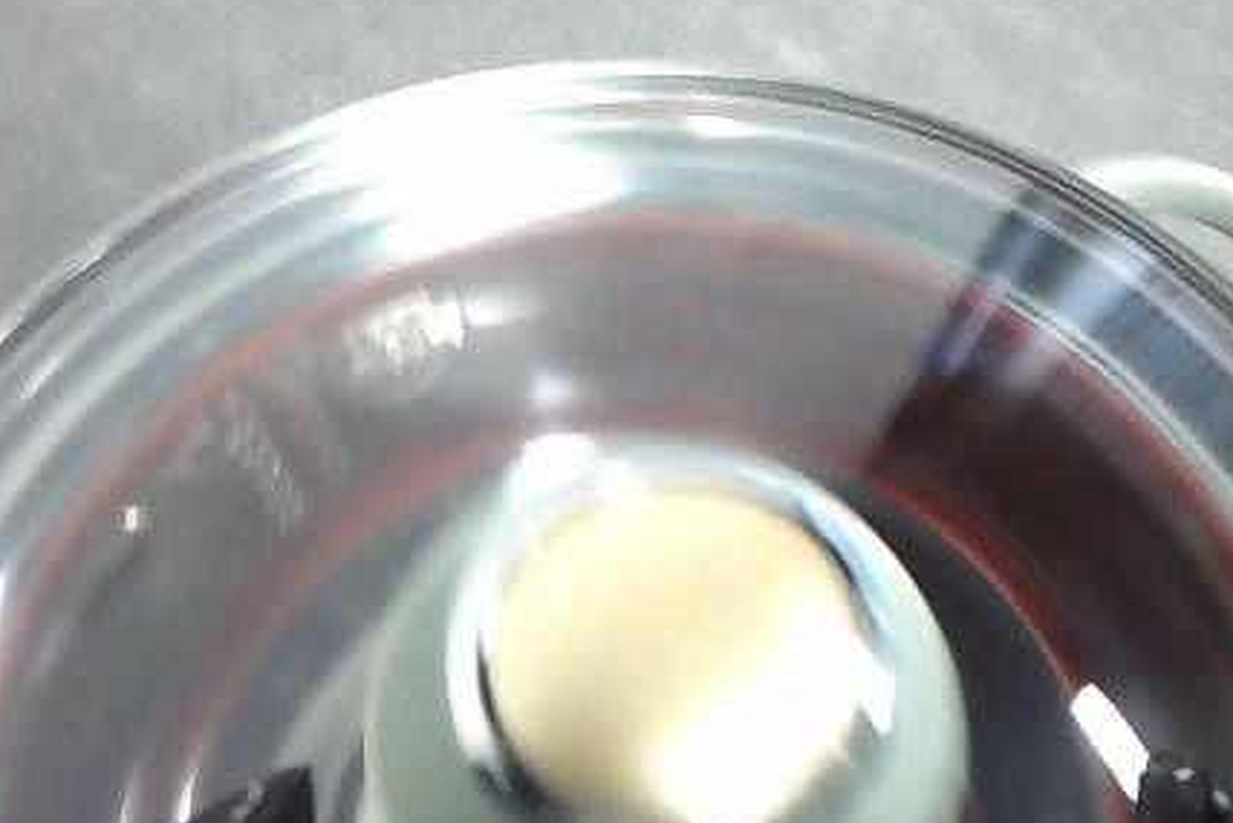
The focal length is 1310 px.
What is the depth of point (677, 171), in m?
0.23
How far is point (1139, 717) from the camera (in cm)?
25.1
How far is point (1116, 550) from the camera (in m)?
0.24
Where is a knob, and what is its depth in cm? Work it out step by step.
Pixel: (668, 708)
Edge pixels: (538, 547), (819, 782)
Size in pixels = sqrt((819 - 538)**2 + (782 - 547)**2) = 366 px
Physical size ~ 3.9 cm
Distance from the camera = focal length * physical size / size in pixels = 1310 * 3.9 / 366 = 14.0 cm
